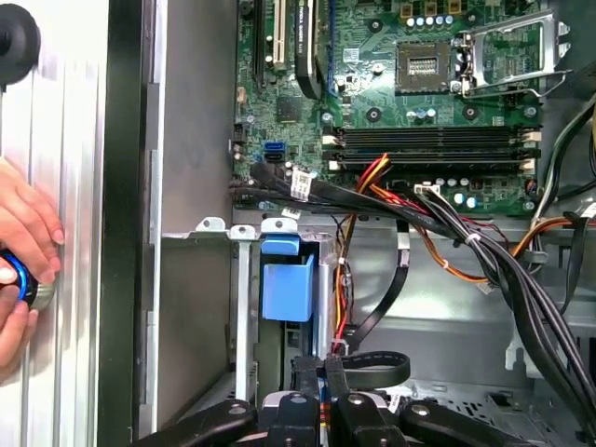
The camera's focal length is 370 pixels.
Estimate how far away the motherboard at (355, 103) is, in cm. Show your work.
Physical span ≈ 24.1 cm
Opposite edges: (237, 100), (540, 109)
Apparent span = sqrt((540 - 237)^2 + (109 - 100)^2) = 303 px
Depth = focal length * physical span / apparent span = 370 * 24.1 / 303 = 29.4 cm
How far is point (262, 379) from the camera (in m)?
0.180
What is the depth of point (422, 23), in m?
0.294
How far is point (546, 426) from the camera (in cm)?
25.7
